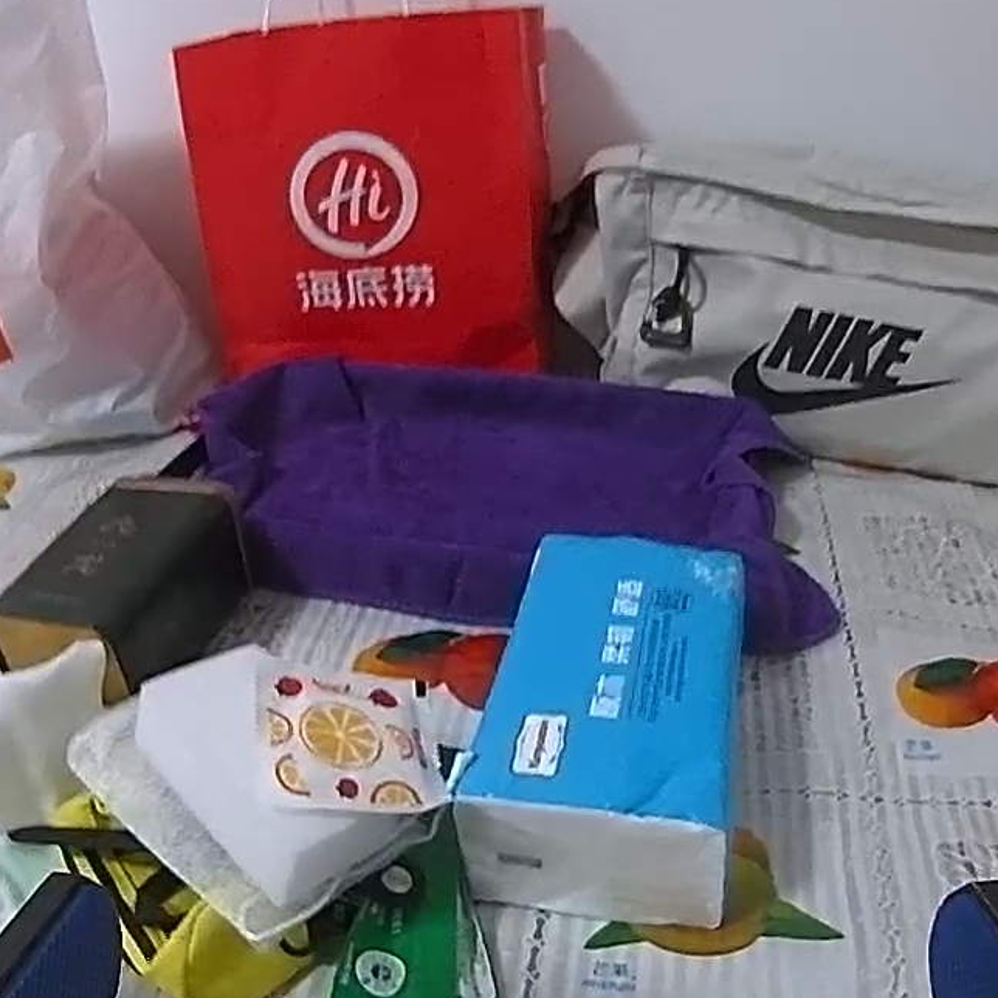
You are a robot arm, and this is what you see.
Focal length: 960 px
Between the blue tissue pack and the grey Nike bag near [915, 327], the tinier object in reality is the blue tissue pack.
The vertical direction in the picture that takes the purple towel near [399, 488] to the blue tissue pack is down.
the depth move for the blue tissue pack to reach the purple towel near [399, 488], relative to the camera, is farther
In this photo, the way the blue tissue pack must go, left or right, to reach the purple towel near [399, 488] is left.
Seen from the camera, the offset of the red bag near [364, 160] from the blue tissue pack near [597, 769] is 125mm to the left, 334mm up and 254mm forward.
